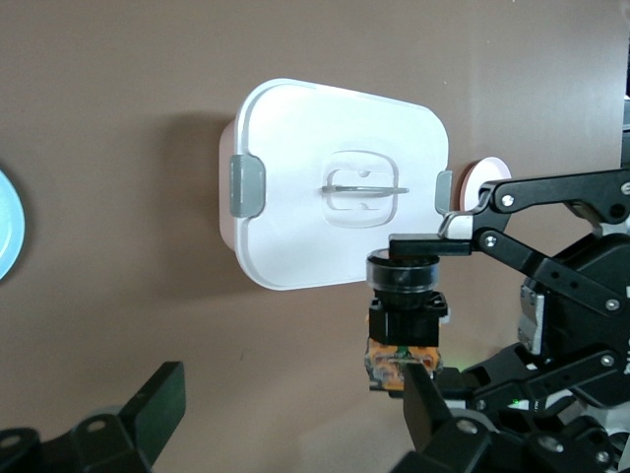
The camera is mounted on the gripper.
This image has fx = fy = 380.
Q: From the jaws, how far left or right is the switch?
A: right 4.4 centimetres
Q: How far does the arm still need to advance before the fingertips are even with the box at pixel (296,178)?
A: 28.0 centimetres
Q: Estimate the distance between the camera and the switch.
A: 14.7 centimetres
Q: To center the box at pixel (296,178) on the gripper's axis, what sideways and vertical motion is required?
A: left 1.4 centimetres, then up 10.8 centimetres
